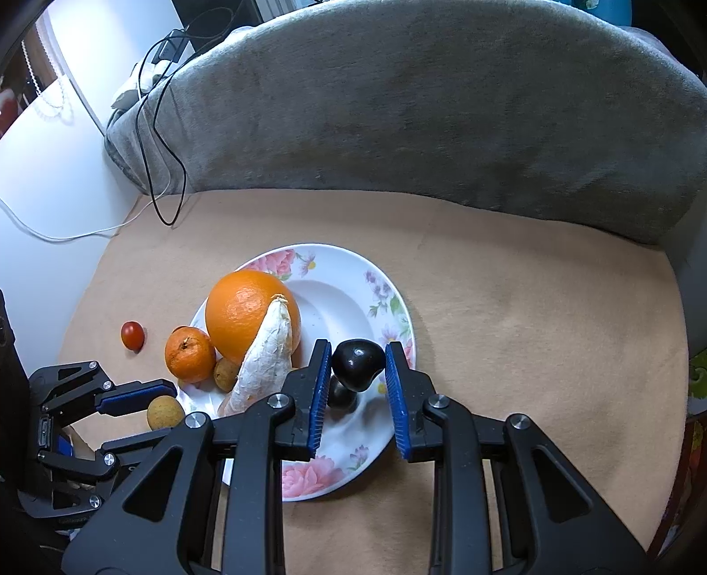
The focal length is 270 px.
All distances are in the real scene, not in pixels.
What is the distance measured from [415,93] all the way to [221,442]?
8.62 inches

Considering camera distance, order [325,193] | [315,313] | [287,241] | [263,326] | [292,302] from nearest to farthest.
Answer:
[263,326]
[292,302]
[315,313]
[287,241]
[325,193]

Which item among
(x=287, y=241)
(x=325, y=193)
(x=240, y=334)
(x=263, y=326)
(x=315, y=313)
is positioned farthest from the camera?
(x=325, y=193)

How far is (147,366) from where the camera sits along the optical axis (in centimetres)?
22.1

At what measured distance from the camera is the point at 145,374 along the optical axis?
0.217 metres

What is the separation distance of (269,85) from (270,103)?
0.76 inches

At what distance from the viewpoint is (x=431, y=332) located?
0.569 feet

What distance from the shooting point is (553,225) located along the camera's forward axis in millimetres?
190

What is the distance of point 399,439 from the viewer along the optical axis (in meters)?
0.075

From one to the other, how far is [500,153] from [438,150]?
51 millimetres

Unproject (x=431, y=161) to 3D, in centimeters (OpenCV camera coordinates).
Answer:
(6.5, -10.4, 20.4)

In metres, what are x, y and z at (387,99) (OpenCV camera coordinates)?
(0.025, -0.138, 0.167)

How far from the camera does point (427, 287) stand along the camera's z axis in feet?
0.629

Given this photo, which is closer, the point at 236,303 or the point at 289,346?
the point at 289,346

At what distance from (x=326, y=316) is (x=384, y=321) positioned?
0.161 feet

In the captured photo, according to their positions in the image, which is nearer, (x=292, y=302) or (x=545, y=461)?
(x=545, y=461)

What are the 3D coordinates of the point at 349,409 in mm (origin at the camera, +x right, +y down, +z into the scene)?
(-2, 73, 154)

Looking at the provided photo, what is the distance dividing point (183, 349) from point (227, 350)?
0.119 ft

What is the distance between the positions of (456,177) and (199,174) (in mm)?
347

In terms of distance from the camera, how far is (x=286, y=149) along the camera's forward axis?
0.248m

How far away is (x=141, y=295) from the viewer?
0.282 metres

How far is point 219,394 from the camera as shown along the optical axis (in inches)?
6.96
